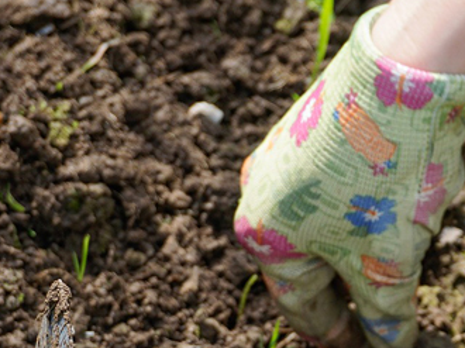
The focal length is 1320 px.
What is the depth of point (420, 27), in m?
0.525
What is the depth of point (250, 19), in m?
0.701
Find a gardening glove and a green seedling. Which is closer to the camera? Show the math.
Gardening glove: pixel (355, 196), depth ~ 53.9 cm
Green seedling: pixel (324, 27), depth ~ 65.4 cm
Compare the depths: 53.9 < 65.4
Closer to the camera: gardening glove
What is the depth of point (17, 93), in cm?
63.0
